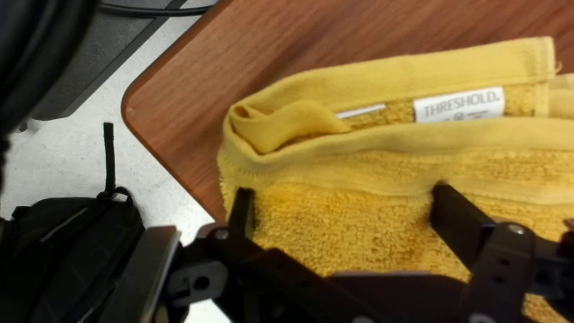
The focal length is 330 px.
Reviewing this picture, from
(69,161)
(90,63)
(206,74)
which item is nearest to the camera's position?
(206,74)

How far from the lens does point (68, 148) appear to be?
3.122 ft

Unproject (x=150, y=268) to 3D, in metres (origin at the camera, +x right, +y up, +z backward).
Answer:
(-0.039, -0.031, -0.095)

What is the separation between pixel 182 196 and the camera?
106.2cm

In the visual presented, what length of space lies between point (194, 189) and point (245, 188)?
0.132 ft

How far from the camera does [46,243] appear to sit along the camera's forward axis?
0.776 m

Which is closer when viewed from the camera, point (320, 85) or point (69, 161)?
point (320, 85)

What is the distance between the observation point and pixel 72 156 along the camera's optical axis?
95.8 cm

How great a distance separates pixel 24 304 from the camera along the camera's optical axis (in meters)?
0.693

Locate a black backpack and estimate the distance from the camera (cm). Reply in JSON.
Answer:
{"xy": [67, 255], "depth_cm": 81.4}

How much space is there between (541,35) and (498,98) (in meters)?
0.052

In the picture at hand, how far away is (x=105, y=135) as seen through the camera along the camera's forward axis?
959 millimetres

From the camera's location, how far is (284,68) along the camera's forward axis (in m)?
0.166

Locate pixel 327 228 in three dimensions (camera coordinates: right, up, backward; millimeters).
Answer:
(19, -31, -154)

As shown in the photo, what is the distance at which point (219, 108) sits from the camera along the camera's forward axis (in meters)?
0.171

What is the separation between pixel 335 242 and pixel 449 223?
0.050 meters

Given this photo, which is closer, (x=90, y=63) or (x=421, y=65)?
(x=421, y=65)

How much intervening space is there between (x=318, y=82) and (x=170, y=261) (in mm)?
92
